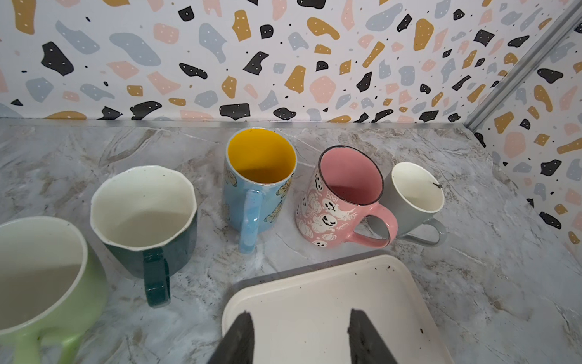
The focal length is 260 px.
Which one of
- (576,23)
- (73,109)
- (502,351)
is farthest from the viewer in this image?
(576,23)

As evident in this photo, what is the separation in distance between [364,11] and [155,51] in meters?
0.329

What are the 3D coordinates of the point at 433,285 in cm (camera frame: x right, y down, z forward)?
(22.0, 14.8, 39.4)

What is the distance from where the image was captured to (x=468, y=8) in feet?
1.522

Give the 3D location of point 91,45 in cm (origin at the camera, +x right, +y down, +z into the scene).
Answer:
(-26.5, -17.0, 36.0)

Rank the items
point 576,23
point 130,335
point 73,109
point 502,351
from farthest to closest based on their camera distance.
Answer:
point 576,23, point 73,109, point 502,351, point 130,335

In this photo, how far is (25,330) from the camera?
187 mm

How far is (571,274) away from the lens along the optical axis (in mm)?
477

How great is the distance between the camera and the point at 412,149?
0.576 m

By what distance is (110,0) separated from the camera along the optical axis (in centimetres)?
32.8

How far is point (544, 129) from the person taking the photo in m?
0.590

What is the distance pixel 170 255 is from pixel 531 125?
0.814 metres

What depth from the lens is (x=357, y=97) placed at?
55.9cm

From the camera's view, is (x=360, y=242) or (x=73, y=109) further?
(x=73, y=109)

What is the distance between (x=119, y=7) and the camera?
33.6 centimetres

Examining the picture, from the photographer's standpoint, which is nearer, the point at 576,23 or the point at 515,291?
the point at 515,291

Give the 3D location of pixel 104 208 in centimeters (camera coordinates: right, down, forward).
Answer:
(-16.6, 2.1, 24.2)

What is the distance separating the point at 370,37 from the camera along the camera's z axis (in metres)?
0.459

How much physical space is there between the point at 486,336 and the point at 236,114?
529 mm

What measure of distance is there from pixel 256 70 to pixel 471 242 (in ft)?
1.569

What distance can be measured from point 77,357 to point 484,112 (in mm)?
917

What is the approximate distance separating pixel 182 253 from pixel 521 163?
794mm
